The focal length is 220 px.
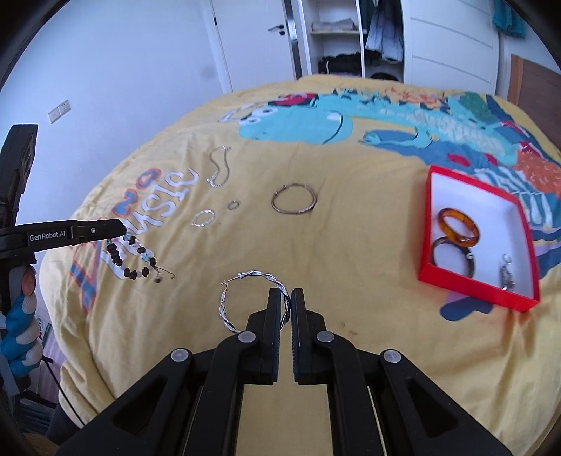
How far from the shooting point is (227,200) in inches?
14.31

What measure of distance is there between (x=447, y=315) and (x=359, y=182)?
245 millimetres

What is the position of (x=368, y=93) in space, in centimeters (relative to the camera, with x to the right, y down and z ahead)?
(33.1, -58.2, 67.6)

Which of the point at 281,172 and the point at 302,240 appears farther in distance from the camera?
the point at 281,172

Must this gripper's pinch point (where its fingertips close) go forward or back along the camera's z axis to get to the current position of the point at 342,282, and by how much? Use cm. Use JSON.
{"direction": "forward", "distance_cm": 10.5}

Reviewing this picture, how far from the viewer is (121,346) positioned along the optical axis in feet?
0.659

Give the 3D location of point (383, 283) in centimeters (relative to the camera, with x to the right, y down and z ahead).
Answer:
(11.1, 5.0, 22.4)

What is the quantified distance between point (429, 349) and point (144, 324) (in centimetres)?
33.5

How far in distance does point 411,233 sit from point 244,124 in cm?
55.4

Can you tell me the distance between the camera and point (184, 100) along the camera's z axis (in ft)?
5.109

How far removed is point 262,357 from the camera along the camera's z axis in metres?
0.069

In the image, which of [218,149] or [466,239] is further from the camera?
[218,149]

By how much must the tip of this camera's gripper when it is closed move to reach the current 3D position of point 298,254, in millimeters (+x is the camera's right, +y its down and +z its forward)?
(15, -18, 140)

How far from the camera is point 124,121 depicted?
42.55 inches

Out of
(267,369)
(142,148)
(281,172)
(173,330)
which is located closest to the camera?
(267,369)

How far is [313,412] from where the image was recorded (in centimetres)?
15.0

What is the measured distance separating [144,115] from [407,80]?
1935mm

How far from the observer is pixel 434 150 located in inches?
14.74

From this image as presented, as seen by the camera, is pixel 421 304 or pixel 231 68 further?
pixel 231 68

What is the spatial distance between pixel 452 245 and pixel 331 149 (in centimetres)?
29.4

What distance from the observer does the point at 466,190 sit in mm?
273

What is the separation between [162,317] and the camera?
229mm

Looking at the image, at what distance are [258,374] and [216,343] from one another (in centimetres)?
17.0

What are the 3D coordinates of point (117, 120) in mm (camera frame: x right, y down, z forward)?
(-1206, -853, 1025)

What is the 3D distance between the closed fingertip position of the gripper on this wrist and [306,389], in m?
0.111

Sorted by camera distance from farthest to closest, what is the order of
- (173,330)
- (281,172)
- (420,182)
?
(281,172)
(420,182)
(173,330)

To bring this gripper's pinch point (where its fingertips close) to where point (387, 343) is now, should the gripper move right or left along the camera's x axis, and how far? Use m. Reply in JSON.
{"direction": "right", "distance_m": 0.100}
